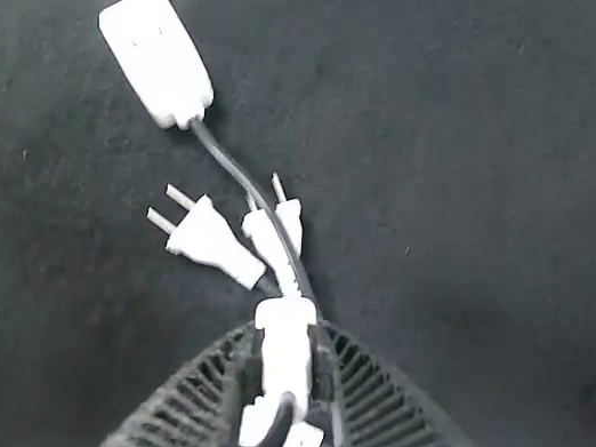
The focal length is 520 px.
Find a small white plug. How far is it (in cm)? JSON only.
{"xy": [204, 239], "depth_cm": 20.9}
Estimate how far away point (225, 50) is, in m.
0.235
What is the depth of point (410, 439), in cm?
9.0
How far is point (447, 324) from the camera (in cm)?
21.4
